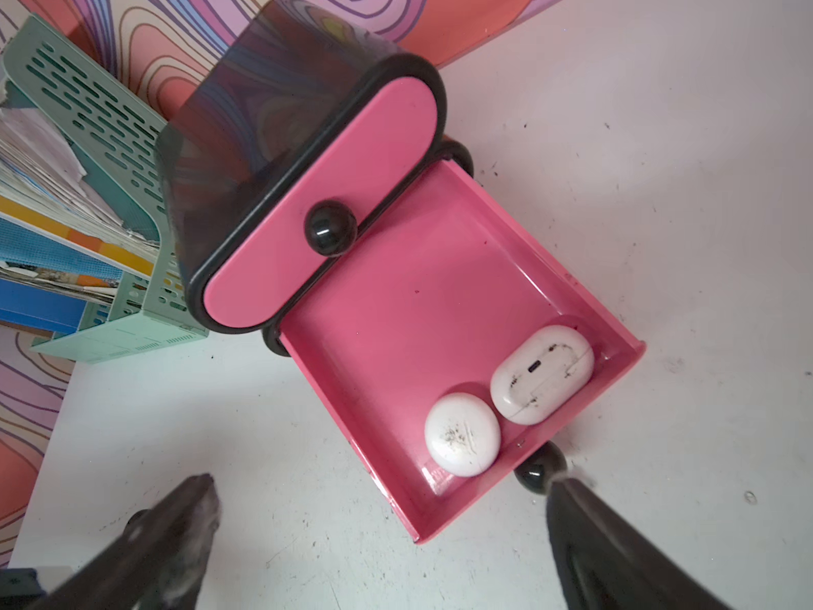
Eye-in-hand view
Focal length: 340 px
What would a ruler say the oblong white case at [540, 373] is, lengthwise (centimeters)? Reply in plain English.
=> It's about 6.7cm long.
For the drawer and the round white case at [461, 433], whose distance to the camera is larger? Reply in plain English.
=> Farther: the drawer
